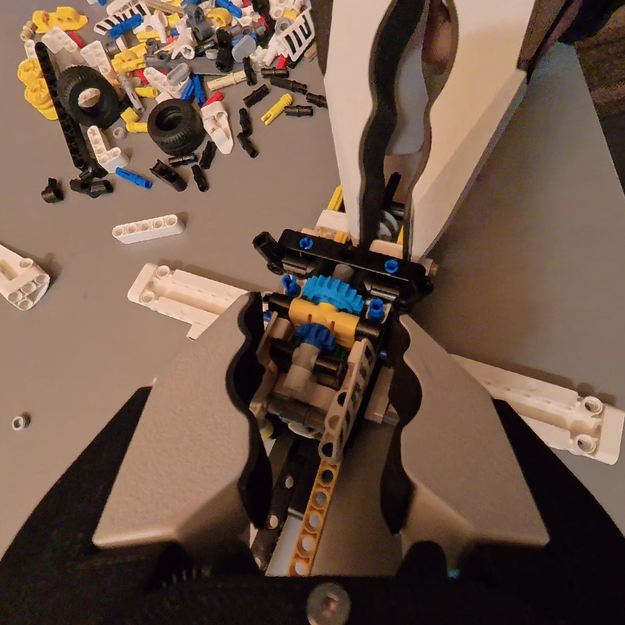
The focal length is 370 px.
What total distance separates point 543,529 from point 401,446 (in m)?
0.029

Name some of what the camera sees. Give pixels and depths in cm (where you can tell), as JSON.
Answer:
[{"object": "white wedge panel", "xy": [5, 269], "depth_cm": 24.0}, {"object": "toy-brick model", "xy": [323, 322], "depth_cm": 12.7}, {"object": "small ring", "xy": [21, 422]}, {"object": "white beam", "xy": [148, 227], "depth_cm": 22.4}]

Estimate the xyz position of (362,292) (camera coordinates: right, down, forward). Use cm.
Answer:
(1.9, -0.6, 13.4)

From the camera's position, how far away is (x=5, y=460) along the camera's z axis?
201mm

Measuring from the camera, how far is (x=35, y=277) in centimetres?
22.1

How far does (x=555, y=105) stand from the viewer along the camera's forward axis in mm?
197

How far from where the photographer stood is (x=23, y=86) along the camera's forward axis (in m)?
0.292

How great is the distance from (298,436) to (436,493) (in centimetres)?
9.2

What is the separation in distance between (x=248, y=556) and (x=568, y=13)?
19.7 cm

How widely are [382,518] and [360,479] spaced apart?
0.018 m

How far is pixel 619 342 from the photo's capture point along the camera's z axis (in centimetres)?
15.3

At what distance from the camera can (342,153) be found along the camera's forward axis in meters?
0.143

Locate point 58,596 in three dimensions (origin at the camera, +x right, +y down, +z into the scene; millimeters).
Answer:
(-37, 42, 53)

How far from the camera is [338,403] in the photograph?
122 millimetres

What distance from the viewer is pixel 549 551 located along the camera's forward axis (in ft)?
0.178
